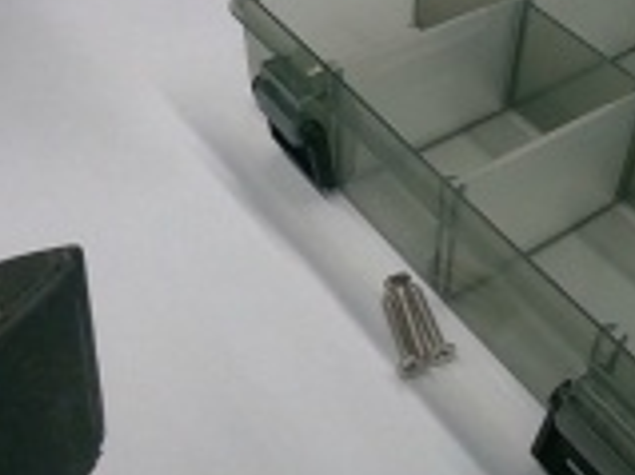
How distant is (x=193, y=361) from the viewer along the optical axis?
0.683 ft

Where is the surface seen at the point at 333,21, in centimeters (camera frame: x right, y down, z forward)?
(0.6, -6.6, 26.6)

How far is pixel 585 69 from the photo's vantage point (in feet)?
0.73

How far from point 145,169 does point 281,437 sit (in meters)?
0.10

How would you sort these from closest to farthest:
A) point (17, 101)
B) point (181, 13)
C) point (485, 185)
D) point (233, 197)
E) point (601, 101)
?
point (485, 185)
point (601, 101)
point (233, 197)
point (17, 101)
point (181, 13)

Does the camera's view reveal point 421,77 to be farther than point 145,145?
No

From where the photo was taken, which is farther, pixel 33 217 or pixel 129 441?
pixel 33 217

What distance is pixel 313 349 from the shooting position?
0.21 metres

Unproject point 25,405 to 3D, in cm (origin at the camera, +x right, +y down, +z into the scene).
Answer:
(-2.5, 1.4, 7.9)

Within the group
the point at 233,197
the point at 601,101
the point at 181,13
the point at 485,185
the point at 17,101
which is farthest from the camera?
the point at 181,13

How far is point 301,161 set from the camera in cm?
24.1

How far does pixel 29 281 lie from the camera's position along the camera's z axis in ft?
0.28

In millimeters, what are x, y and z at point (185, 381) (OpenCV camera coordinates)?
(-29, 33, 204)

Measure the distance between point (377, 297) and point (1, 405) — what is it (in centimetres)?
14.9

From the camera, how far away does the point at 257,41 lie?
0.773 ft

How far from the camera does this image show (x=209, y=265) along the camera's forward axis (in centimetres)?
22.7

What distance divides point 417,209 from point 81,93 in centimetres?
12.5

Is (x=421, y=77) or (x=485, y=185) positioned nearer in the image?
(x=485, y=185)

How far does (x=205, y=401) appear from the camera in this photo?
0.20 metres

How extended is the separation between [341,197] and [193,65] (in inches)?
3.00

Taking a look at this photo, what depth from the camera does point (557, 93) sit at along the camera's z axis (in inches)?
9.37

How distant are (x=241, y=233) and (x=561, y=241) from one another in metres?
0.09

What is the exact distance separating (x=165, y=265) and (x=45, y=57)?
10.0 centimetres
